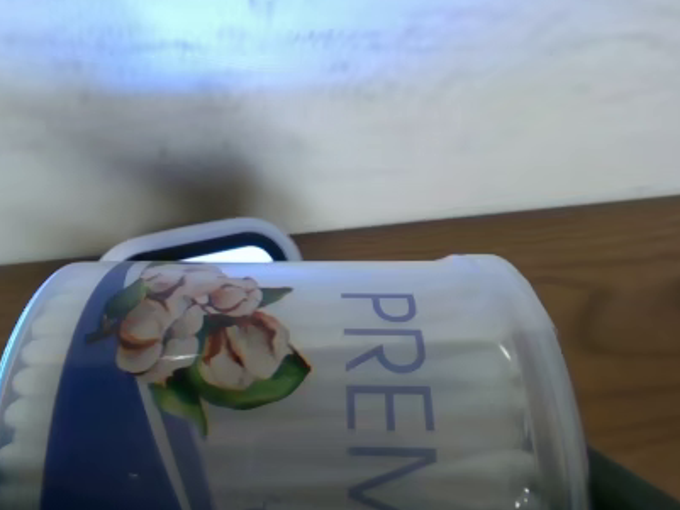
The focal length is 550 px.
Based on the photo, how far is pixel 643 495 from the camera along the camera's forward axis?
7.2 cm

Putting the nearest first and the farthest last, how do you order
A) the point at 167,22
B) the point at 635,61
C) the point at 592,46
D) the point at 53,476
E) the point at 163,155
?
the point at 53,476, the point at 167,22, the point at 163,155, the point at 592,46, the point at 635,61

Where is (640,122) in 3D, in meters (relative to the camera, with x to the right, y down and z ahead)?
(0.172, -0.077, 0.342)

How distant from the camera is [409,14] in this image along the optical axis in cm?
22.0

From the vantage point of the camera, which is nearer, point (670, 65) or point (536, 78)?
point (536, 78)

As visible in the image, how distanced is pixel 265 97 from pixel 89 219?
112 millimetres

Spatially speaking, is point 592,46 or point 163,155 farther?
point 592,46

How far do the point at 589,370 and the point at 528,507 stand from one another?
1.011ft

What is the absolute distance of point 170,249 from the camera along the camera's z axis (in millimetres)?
210

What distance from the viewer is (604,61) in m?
0.283

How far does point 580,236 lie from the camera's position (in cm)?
40.8

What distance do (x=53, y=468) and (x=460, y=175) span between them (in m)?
0.299

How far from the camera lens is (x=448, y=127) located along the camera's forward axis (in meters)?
0.291

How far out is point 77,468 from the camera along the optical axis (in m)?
0.067

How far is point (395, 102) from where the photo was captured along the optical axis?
26.3 centimetres

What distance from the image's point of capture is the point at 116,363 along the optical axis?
0.245ft

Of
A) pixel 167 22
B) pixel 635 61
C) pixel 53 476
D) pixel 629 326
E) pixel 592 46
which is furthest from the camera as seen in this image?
pixel 629 326

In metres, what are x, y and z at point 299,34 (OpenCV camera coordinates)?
(-0.016, -0.085, 0.211)

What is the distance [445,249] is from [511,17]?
0.527ft

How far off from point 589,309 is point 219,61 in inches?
11.27

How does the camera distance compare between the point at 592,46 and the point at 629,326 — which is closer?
the point at 592,46

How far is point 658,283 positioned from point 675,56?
169mm

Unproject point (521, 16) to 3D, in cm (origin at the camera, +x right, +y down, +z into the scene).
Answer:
(7.4, -10.0, 24.0)
